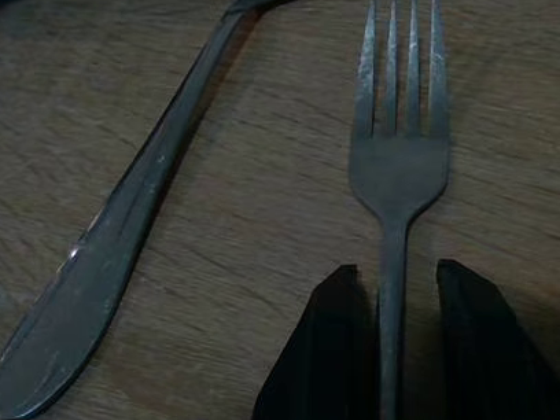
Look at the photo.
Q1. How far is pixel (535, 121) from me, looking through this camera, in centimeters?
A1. 12.0 cm

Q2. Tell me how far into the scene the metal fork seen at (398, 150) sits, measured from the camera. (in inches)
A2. 4.7 in

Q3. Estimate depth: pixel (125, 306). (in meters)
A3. 0.119 m

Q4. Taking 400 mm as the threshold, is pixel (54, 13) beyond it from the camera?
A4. no

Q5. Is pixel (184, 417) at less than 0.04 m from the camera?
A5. no

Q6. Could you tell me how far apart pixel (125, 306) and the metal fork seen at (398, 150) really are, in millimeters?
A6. 67 mm

